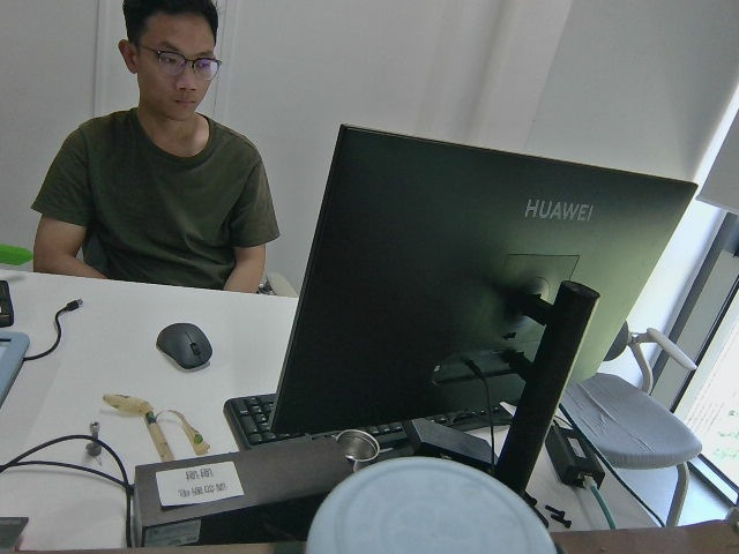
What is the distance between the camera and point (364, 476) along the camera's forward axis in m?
0.162

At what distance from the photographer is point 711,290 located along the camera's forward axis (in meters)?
2.140

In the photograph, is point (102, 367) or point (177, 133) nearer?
point (102, 367)

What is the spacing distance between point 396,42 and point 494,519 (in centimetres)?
225.2

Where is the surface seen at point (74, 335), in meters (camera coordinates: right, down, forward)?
(-0.467, 0.095, 0.841)

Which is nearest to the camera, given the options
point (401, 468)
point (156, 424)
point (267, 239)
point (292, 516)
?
point (401, 468)

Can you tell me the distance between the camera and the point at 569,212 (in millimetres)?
569

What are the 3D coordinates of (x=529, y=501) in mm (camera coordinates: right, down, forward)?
(213, 304, 717)

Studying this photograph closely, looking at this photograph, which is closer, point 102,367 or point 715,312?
point 102,367

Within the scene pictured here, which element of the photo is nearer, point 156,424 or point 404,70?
point 156,424

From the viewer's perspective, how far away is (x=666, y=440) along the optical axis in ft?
5.009

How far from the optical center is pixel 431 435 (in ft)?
2.330

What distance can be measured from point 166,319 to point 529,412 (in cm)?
64.9

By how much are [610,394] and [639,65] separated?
105.6 cm

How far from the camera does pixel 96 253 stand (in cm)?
128.3

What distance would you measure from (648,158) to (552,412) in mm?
1602

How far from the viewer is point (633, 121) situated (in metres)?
1.786

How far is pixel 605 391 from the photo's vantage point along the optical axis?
1707 mm

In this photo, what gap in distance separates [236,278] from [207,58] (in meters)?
0.496

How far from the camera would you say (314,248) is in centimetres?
45.3

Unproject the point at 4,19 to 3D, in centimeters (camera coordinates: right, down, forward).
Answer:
(-124.8, -87.3, 180.1)

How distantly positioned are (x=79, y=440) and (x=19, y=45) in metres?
1.782

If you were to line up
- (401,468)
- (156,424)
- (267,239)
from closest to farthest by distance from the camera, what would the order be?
(401,468)
(156,424)
(267,239)
